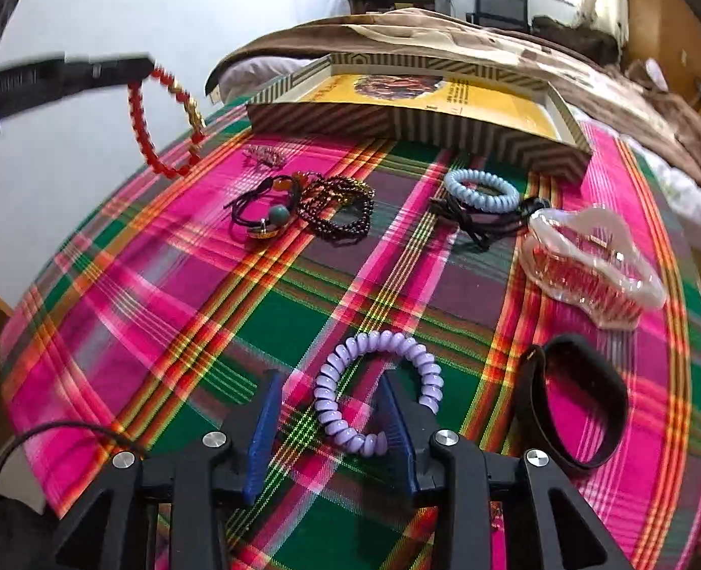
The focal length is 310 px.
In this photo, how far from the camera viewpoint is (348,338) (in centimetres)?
13.7

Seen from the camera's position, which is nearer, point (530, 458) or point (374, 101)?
point (530, 458)

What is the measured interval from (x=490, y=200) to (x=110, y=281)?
0.26 meters

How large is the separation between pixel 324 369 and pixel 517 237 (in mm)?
140

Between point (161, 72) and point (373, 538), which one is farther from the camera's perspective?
point (161, 72)

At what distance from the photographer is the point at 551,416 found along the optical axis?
0.311 ft

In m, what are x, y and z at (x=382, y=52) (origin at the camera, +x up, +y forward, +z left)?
(0.592, 0.627, -0.093)

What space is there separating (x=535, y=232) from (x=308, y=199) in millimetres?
141

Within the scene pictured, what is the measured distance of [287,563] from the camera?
0.270ft

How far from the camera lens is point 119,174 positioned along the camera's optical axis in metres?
1.01

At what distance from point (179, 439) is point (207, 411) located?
2.0 centimetres

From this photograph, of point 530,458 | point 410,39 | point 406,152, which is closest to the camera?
point 530,458

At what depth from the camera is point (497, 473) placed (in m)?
0.06

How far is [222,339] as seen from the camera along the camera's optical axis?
0.479ft

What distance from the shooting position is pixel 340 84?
359 millimetres

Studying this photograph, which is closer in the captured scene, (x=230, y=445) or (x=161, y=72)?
(x=230, y=445)

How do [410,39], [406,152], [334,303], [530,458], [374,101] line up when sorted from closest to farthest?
1. [530,458]
2. [334,303]
3. [406,152]
4. [374,101]
5. [410,39]

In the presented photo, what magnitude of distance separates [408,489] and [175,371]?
127 mm

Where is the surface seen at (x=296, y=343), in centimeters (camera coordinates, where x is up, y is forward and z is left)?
(-2.7, 14.2, 2.5)

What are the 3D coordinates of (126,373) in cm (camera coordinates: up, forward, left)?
(-4.8, 13.6, 12.5)

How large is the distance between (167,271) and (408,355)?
15.8 cm

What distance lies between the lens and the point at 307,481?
0.10m

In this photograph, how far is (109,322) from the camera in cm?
15.7
